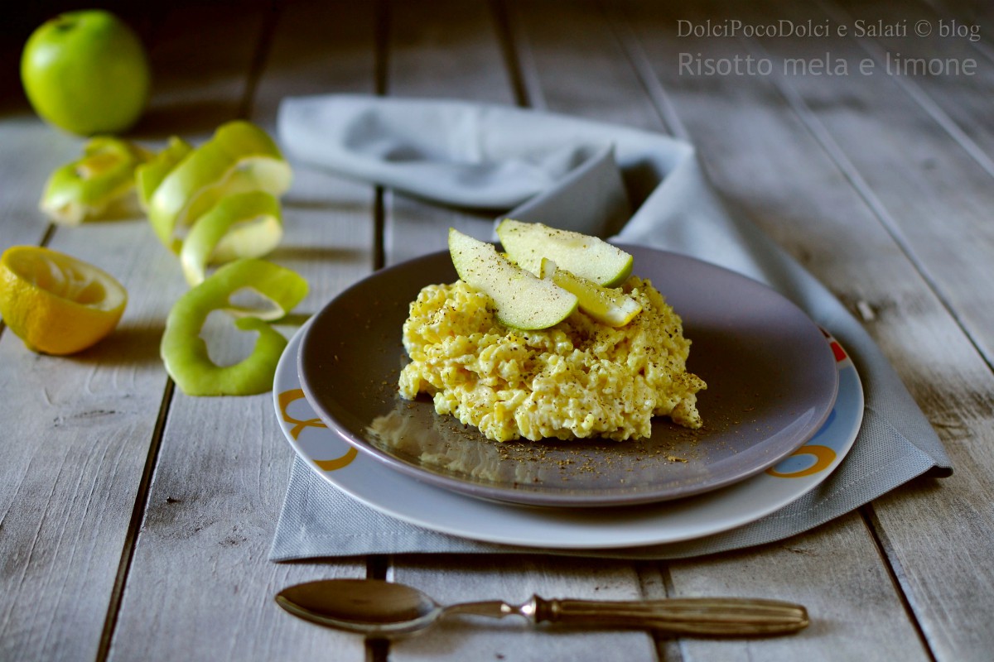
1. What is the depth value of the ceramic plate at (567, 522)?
Close to 53.0cm.
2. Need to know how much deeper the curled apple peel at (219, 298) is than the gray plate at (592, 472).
About 14.5cm further away.
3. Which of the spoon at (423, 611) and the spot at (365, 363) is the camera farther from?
The spot at (365, 363), by depth.
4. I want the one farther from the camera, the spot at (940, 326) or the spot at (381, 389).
The more distant is the spot at (940, 326).
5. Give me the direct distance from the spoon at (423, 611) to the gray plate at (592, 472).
Somewhere around 8.5cm.
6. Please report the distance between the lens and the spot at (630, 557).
I'd estimate 53.2cm.
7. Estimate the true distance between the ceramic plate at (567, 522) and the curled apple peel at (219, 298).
24.4cm
